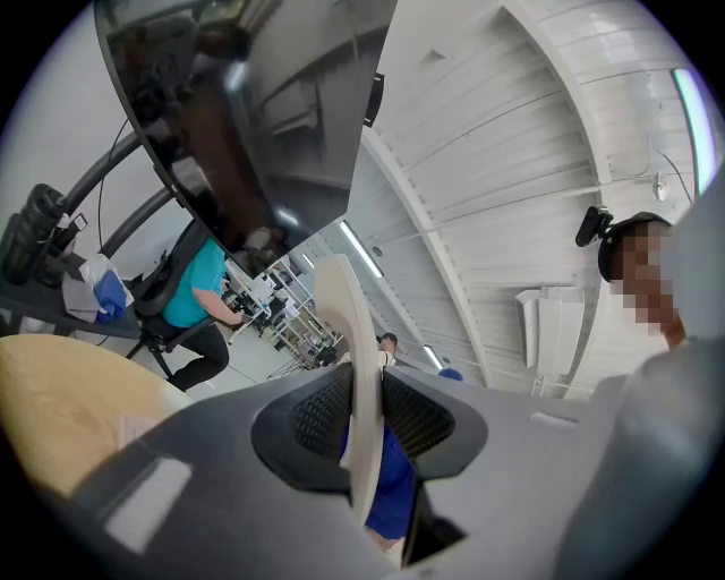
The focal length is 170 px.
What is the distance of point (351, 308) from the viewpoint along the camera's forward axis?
0.372 ft

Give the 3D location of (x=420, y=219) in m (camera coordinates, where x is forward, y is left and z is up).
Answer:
(1.965, -0.679, 0.790)

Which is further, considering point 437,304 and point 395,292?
point 395,292

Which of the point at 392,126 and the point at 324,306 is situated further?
the point at 392,126

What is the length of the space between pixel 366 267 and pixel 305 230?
308.1cm

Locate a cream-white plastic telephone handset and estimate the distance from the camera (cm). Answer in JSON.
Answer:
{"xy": [358, 363], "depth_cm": 10.3}

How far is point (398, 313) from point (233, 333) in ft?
11.02

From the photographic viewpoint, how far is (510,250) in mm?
1566

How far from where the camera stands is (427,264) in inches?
104.53

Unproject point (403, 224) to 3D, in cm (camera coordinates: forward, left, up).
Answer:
(246.3, -58.0, 88.6)

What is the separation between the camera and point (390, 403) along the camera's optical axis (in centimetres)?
9.5

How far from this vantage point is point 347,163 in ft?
2.36

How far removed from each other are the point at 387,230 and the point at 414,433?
2877mm

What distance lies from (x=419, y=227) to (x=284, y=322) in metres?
3.90

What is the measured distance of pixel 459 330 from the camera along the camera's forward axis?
10.227 ft

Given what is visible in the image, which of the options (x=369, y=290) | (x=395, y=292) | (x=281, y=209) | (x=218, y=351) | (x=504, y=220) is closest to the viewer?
(x=281, y=209)

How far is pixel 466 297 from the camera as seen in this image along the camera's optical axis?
2.44 metres

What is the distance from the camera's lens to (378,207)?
2561 millimetres
